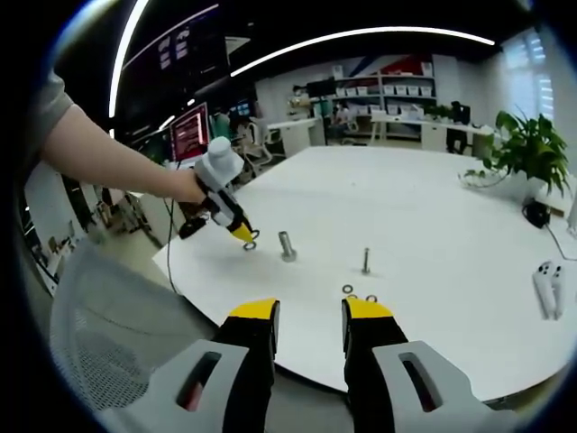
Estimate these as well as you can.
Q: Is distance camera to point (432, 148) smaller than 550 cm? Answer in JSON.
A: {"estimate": true}
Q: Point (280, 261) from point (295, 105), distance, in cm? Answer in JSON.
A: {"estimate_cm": 533.5}
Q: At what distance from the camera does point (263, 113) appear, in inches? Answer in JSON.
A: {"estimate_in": 231.2}
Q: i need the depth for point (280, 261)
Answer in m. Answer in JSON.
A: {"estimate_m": 0.406}
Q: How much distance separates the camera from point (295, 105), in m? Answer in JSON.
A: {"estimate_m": 4.679}
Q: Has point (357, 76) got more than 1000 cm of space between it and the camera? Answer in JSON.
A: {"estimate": false}
